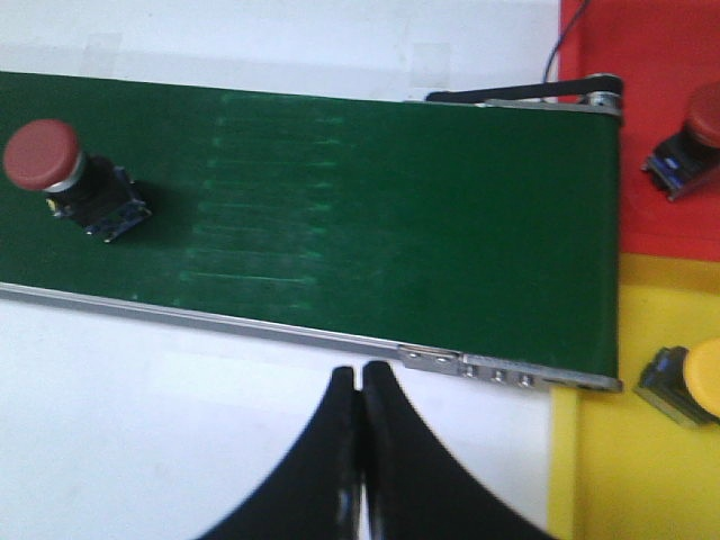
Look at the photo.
The spot at <401, 335> — depth (millimetres)? No need to be exact. Answer in a sentence. -> Its depth is about 296 millimetres.
How do the spot at <424, 343> and the spot at <25, 478> compare, which is closer to the camera? Answer in a sentence. -> The nearer one is the spot at <424, 343>.
From where this photo was taken, how far away is the spot at <215, 190> (millimetres)? No need to be exact. Answer in a sentence. -> I'd estimate 336 millimetres.
Camera distance of the spot at <213, 288> (millimetres)? No need to be exact. Tell me briefly. -> 317 millimetres.
